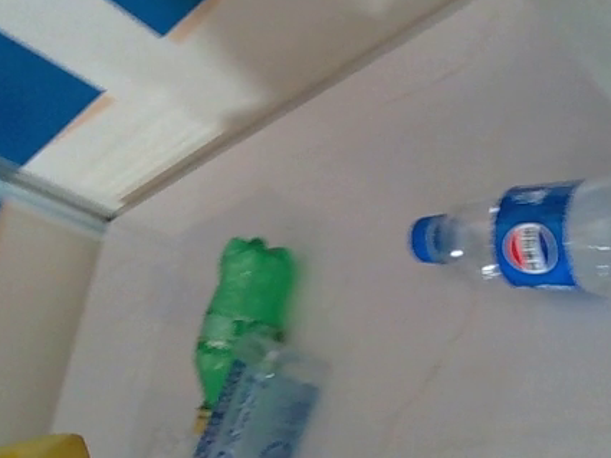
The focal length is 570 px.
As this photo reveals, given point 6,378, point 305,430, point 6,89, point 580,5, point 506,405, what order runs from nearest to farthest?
point 580,5, point 506,405, point 305,430, point 6,89, point 6,378

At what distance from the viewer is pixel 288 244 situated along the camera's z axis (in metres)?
0.522

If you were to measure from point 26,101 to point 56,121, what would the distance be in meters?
0.040

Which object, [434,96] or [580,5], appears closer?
[580,5]

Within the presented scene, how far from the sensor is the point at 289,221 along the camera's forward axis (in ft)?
1.756

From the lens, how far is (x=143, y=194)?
835 mm

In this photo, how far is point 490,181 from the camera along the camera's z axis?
37.7cm

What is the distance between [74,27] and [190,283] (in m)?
0.285

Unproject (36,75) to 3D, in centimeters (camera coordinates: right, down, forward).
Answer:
(-30.1, -17.2, 67.8)

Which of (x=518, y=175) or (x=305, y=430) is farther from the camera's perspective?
(x=305, y=430)

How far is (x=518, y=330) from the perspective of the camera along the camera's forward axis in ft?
1.041

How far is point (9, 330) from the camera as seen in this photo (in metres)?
0.806

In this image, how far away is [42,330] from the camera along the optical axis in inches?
32.81

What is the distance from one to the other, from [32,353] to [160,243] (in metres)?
0.267

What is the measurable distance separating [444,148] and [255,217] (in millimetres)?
230

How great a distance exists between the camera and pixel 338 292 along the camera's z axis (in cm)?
44.6

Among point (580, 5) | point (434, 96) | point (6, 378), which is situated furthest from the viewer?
point (6, 378)

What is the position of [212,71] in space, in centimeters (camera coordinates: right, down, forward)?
(-10.0, -17.1, 63.8)

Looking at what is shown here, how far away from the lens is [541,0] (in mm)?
178

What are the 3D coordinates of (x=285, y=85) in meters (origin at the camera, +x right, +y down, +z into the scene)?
(-0.021, -0.159, 0.643)

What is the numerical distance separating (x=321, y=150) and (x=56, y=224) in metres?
0.535

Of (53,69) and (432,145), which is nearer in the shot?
(432,145)

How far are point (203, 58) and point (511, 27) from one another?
332 mm
